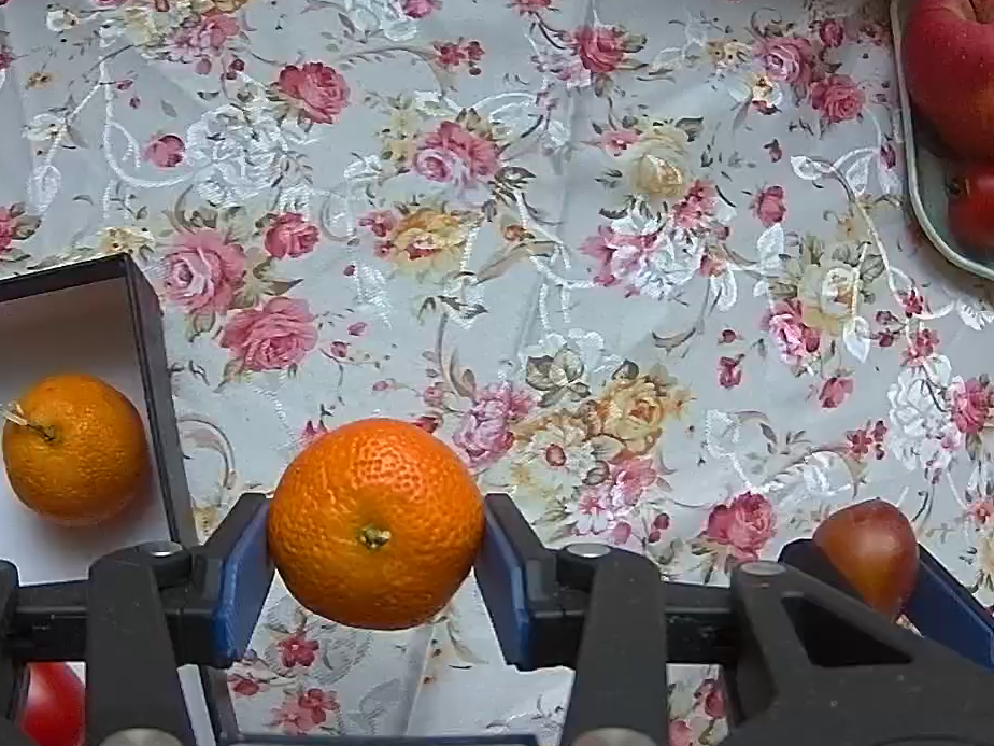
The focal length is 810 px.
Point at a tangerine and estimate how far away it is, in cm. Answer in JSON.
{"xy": [375, 510], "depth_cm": 13.2}
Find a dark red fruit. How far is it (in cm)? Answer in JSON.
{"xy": [985, 214], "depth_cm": 24.8}
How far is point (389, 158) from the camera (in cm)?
27.0
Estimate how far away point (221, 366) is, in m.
0.248
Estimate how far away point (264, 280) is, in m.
0.256
